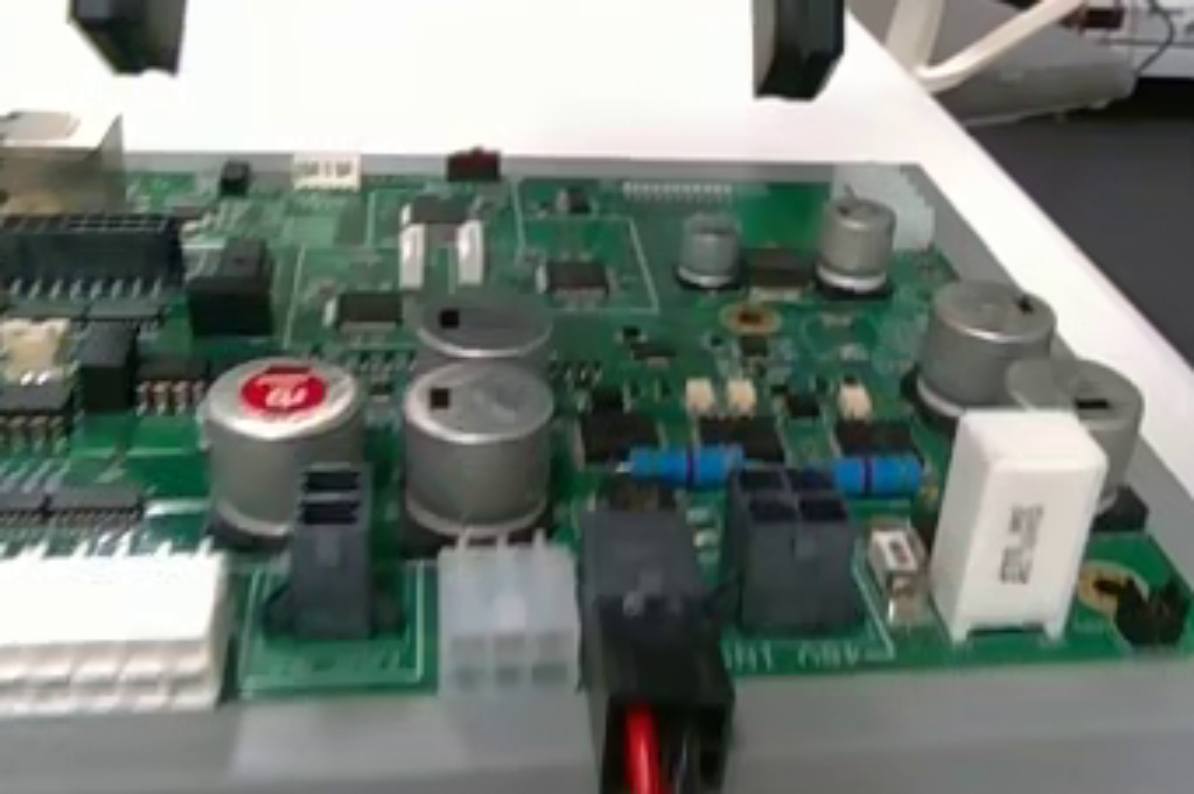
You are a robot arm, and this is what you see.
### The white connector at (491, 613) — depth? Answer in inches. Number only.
5.6

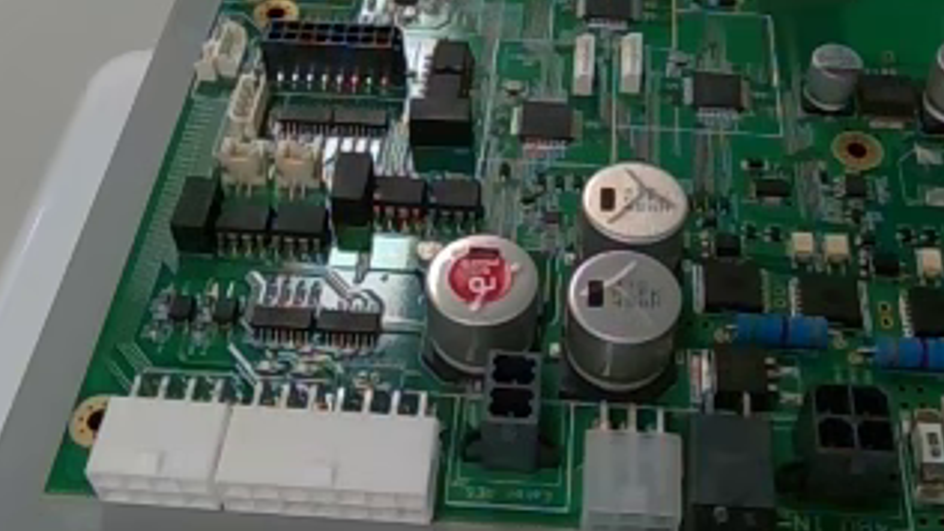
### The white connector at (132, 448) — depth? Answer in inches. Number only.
6.8

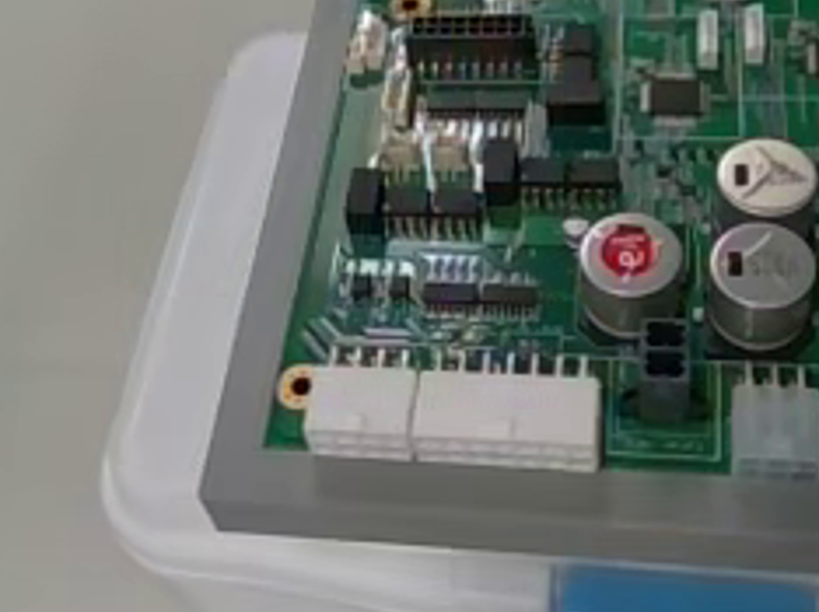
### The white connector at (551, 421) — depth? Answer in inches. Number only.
9.2

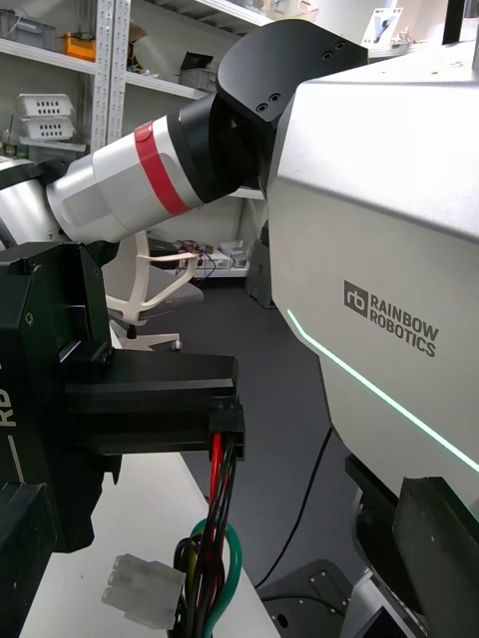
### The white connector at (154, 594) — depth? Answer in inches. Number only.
4.3

